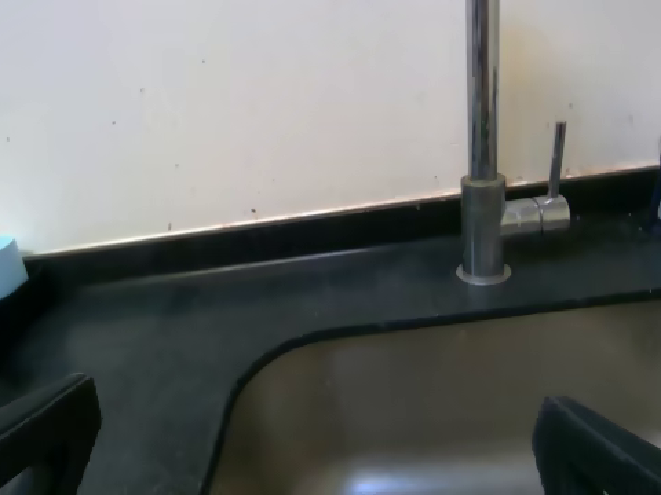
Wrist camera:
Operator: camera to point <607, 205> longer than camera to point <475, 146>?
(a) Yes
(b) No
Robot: a
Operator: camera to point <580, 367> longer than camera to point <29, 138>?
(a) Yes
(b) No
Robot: b
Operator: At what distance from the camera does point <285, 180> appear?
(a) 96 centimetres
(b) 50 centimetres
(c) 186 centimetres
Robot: b
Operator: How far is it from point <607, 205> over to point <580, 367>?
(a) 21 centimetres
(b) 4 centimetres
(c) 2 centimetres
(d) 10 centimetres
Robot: a
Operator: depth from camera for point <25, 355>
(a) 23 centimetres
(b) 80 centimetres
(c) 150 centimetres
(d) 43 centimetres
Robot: d
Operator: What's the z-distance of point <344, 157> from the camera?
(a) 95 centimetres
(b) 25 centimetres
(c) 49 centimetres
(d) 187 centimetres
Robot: c
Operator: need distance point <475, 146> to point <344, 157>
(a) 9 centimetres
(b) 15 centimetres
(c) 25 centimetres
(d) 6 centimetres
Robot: b
